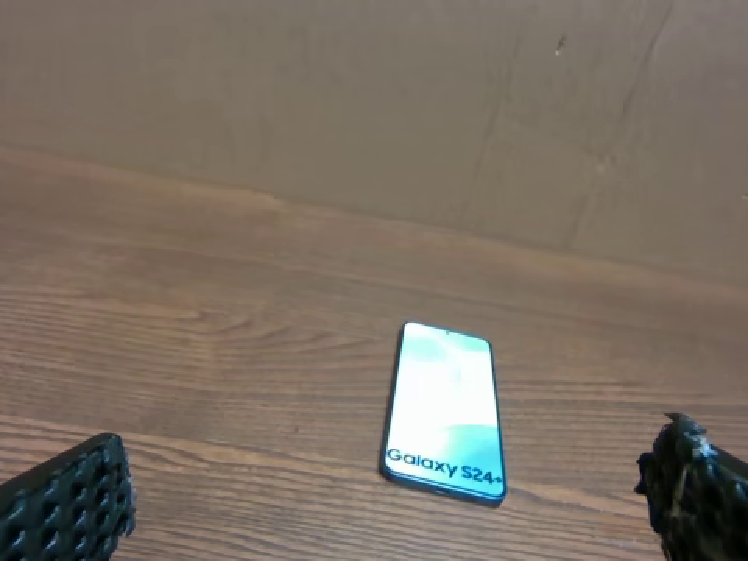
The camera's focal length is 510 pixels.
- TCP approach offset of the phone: 16 centimetres
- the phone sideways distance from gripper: 4 centimetres to the right
